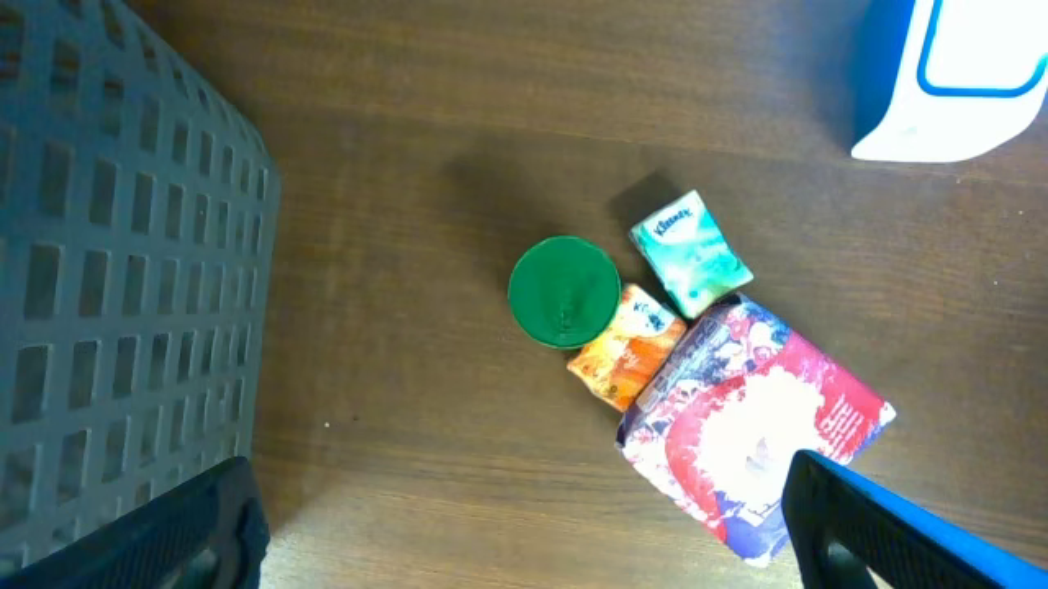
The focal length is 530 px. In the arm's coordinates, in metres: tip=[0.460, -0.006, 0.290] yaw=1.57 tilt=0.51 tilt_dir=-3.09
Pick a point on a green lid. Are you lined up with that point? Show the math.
Green lid: pixel (565, 288)
Where the gripper would land: (537, 361)
Offset right in the image ≈ 0.017 m
Offset up in the image ≈ 0.048 m
Image right, in the arm's axes = (cos(yaw), sin(yaw)) = (cos(1.57), sin(1.57)) = (0.001, 1.000)
Image up, in the arm's axes = (-sin(yaw), cos(yaw)) = (-1.000, 0.001)
Move = offset right × image right + offset up × image up = 0.017 × (0.001, 1.000) + 0.048 × (-1.000, 0.001) = (-0.048, 0.017) m
New position = tip + move = (0.460, -0.006) + (-0.048, 0.017) = (0.412, 0.011) m
Length of the move = √((-0.048)² + 0.017²) = 0.051 m
Lined up (within 0.02 m)? 0.051 ≥ 0.02, so no
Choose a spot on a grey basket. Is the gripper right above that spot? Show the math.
Grey basket: pixel (140, 182)
Where the gripper would land: (537, 361)
Offset right in the image ≈ -0.180 m
Offset up in the image ≈ 0.091 m
Image right, in the arm's axes = (cos(yaw), sin(yaw)) = (cos(1.57), sin(1.57)) = (0.001, 1.000)
Image up, in the arm's axes = (-sin(yaw), cos(yaw)) = (-1.000, 0.001)
Move = offset right × image right + offset up × image up = -0.180 × (0.001, 1.000) + 0.091 × (-1.000, 0.001) = (-0.091, -0.180) m
New position = tip + move = (0.460, -0.006) + (-0.091, -0.180) = (0.369, -0.186) m
Length of the move = √((-0.091)² + (-0.180)²) = 0.202 m
Lined up (within 0.02 m)? 0.202 ≥ 0.02, so no
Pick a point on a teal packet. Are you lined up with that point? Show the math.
Teal packet: pixel (678, 238)
Where the gripper would land: (537, 361)
Offset right in the image ≈ 0.096 m
Offset up in the image ≈ 0.086 m
Image right, in the arm's axes = (cos(yaw), sin(yaw)) = (cos(1.57), sin(1.57)) = (0.001, 1.000)
Image up, in the arm's axes = (-sin(yaw), cos(yaw)) = (-1.000, 0.001)
Move = offset right × image right + offset up × image up = 0.096 × (0.001, 1.000) + 0.086 × (-1.000, 0.001) = (-0.086, 0.096) m
New position = tip + move = (0.460, -0.006) + (-0.086, 0.096) = (0.374, 0.090) m
Length of the move = √((-0.086)² + 0.096²) = 0.129 m
Lined up (within 0.02 m)? 0.129 ≥ 0.02, so no
